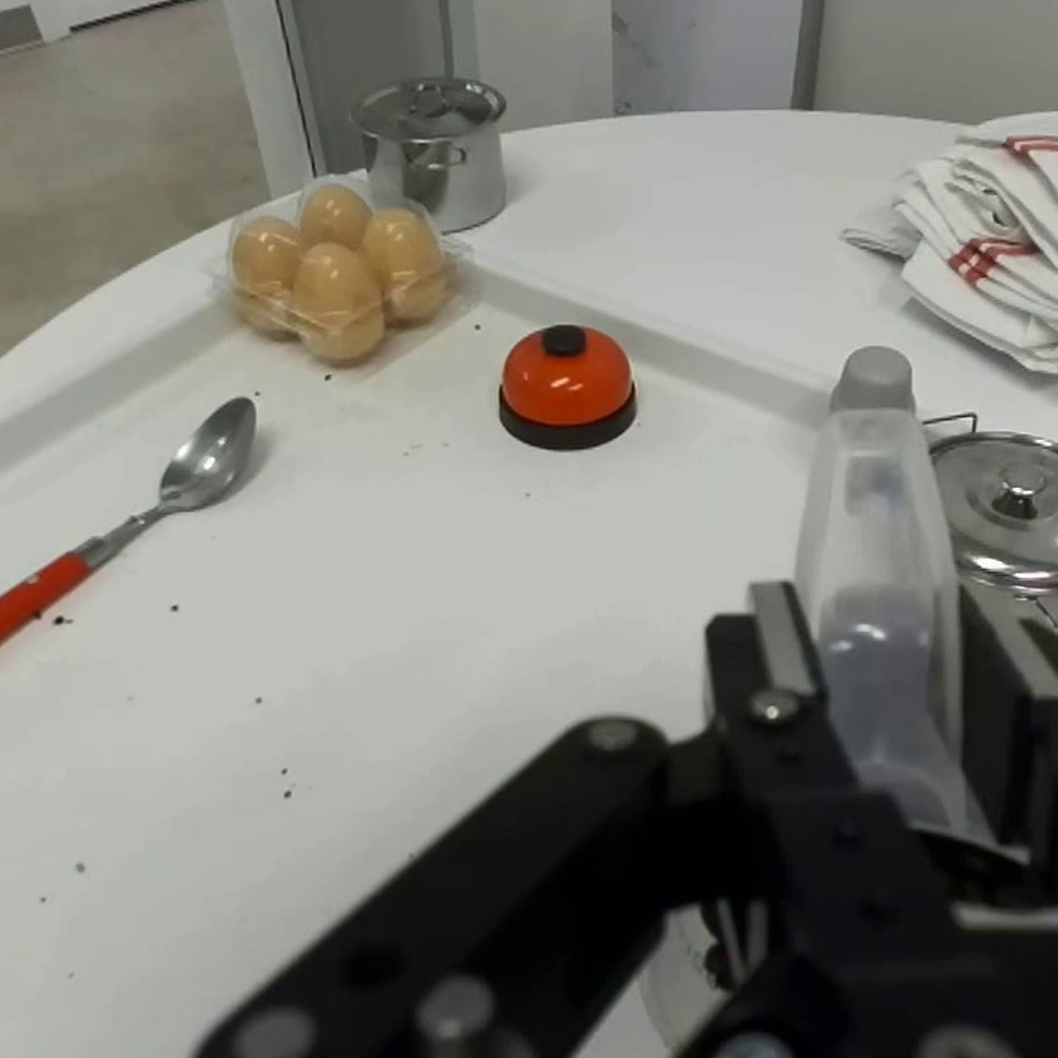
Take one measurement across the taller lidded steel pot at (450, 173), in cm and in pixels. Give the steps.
Actual span ≈ 8.2 cm
Edge pixels: (369, 154), (501, 154)
Span in pixels = 501 - 369 = 132 px
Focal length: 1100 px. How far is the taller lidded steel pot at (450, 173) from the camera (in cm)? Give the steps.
Depth = focal length × actual span / span in pixels = 1100 × 8.2 / 132 = 68.3 cm
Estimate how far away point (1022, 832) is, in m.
0.132
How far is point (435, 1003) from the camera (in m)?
0.086
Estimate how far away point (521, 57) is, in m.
1.315
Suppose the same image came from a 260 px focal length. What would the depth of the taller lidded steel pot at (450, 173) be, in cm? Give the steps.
Depth = focal length × actual span / span in pixels = 260 × 8.2 / 132 = 16.2 cm
